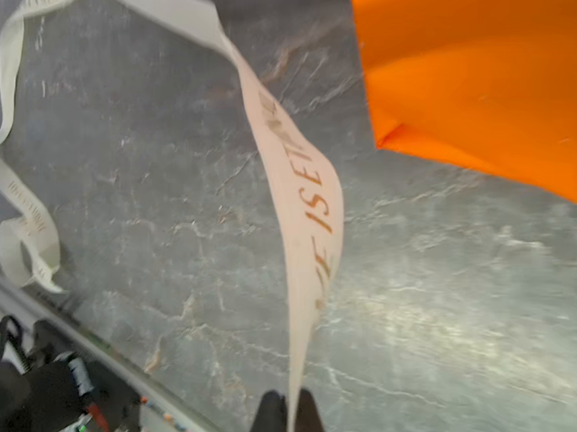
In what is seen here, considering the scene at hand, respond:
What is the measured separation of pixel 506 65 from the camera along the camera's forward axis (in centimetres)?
16.4

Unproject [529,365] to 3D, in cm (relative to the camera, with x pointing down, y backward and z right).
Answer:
(6.5, -22.2, 11.5)

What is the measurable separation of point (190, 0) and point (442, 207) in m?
0.235

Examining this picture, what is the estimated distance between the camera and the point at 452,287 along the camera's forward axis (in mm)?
238

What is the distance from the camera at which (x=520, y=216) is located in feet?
0.696

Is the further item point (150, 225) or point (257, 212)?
point (150, 225)

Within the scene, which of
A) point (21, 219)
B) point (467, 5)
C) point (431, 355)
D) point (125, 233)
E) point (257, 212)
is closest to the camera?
point (467, 5)

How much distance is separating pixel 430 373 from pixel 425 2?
0.183 m

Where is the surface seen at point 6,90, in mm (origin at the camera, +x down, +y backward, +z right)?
(-148, -536, -351)

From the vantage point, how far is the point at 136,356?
0.431 metres

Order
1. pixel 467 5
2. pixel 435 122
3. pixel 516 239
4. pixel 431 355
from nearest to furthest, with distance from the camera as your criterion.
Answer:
pixel 467 5 < pixel 435 122 < pixel 516 239 < pixel 431 355

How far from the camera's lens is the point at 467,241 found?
0.230 meters

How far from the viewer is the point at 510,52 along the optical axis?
0.530ft

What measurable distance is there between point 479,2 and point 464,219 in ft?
0.343

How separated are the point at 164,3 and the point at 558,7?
28.9 centimetres

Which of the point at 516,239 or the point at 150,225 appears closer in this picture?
the point at 516,239

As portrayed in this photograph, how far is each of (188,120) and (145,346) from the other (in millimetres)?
203

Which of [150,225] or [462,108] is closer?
[462,108]

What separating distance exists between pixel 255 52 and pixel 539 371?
235 millimetres

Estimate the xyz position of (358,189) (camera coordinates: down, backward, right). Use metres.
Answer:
(-0.016, -0.263, 0.042)

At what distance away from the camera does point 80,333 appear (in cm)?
48.6

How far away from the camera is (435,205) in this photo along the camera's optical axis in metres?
0.237

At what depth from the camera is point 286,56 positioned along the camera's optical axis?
0.279 meters
